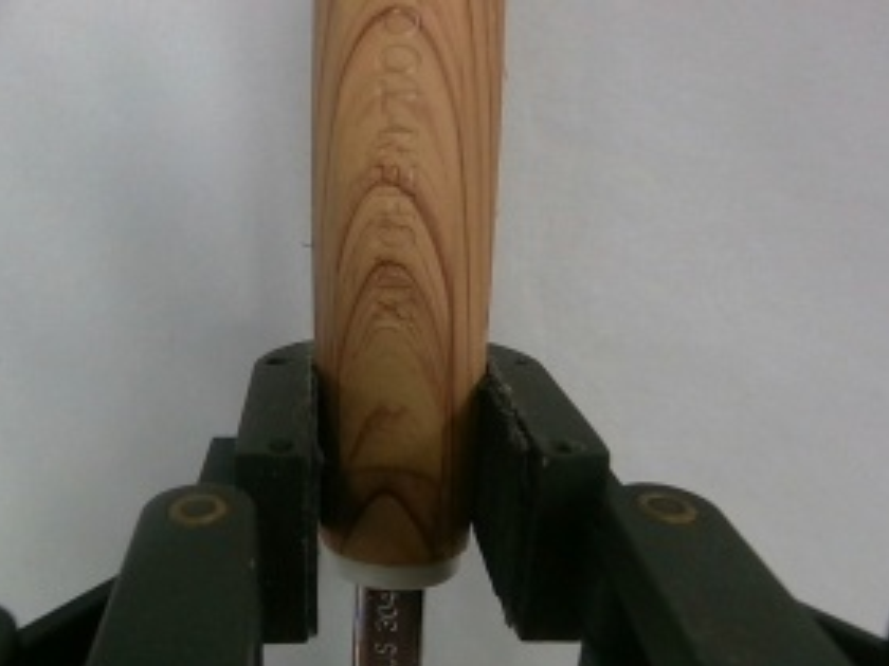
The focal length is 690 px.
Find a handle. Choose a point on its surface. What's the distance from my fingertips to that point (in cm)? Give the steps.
Where the fingertips would meet: at (405, 420), depth ≈ 11.2 cm
Handle: at (404, 52), depth ≈ 7.7 cm
Ahead = object depth - fingertip depth = 7.7 - 11.2 = -3.5 cm
Right of the fingertips ≈ -0.3 cm
Down from the fingertips ≈ -4.3 cm
Total distance = √(ahead² + right² + down²) = √((-3.5)² + (-0.3)² + (-4.3)²) = 5.6 cm
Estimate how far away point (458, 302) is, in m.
0.08
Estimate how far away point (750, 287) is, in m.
0.12
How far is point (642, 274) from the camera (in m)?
0.12
